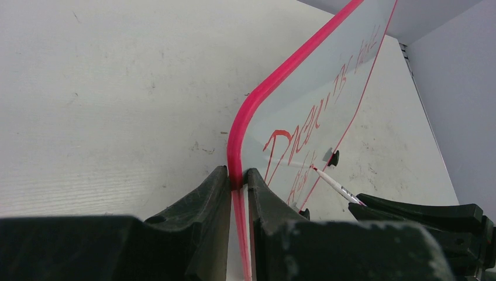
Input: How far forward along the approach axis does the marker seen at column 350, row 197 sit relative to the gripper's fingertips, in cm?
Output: 7.1 cm
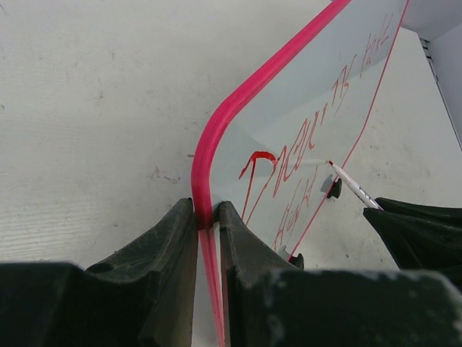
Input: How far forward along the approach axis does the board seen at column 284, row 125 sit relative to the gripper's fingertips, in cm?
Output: 5.1 cm
